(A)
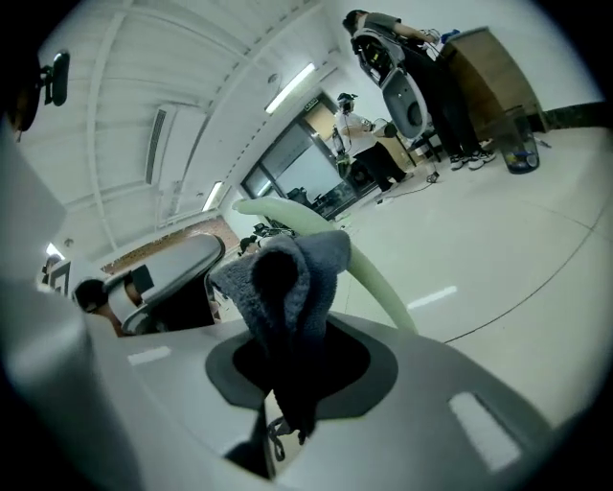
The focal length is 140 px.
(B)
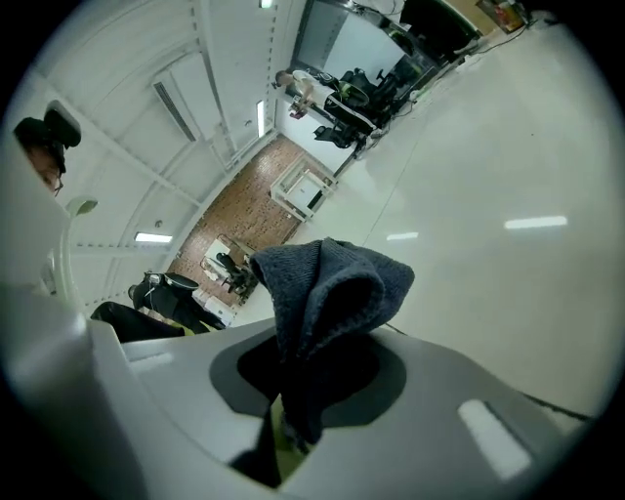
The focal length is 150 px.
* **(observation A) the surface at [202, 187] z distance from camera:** 3.24 m.
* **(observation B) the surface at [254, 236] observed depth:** 3.99 m.
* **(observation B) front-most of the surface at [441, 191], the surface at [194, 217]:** The surface at [441, 191].
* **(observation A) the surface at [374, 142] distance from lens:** 1.53 m.
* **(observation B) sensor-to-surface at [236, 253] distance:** 3.72 m.
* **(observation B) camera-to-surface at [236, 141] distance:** 3.15 m.
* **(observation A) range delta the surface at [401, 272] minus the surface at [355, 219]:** -1.24 m.
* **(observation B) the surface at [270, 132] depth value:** 3.94 m.
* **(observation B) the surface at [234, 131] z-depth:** 2.84 m.
